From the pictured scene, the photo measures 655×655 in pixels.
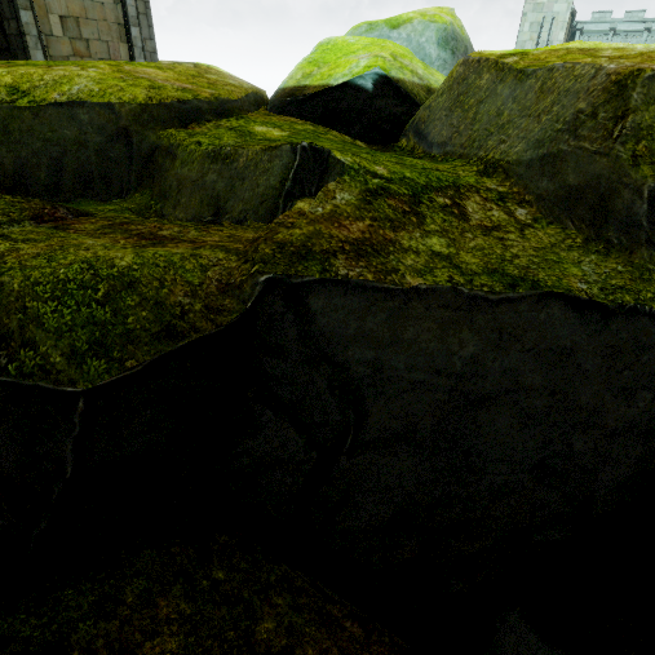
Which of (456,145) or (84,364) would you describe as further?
(456,145)

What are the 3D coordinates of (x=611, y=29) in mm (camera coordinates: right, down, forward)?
(35375, -37109, 48764)

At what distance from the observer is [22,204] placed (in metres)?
1.78

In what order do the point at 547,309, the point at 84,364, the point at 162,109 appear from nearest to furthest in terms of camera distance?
the point at 84,364, the point at 547,309, the point at 162,109

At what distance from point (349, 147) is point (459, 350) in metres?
1.46

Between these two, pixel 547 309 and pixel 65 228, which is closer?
pixel 547 309

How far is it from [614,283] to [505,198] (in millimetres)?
637

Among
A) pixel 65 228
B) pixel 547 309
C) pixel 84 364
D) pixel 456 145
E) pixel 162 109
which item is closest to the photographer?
pixel 84 364

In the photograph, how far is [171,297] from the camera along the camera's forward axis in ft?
4.05

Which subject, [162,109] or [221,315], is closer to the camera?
[221,315]

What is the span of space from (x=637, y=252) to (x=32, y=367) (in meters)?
1.92

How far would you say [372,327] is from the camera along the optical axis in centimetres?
136

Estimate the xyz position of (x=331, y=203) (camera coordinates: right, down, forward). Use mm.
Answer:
(17, -475, 1557)

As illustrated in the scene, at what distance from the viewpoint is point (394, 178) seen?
1787mm

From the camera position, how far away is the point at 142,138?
246 cm

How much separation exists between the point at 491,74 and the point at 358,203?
1429mm

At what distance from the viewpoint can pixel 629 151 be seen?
4.76 feet

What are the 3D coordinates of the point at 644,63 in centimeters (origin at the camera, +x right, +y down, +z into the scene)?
(124, -104, 154)

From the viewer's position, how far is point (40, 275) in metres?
1.17

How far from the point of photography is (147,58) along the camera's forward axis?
51.4ft

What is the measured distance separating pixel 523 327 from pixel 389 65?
2.89 metres

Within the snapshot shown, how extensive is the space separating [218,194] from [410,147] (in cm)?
154

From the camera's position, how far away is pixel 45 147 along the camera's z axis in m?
2.32
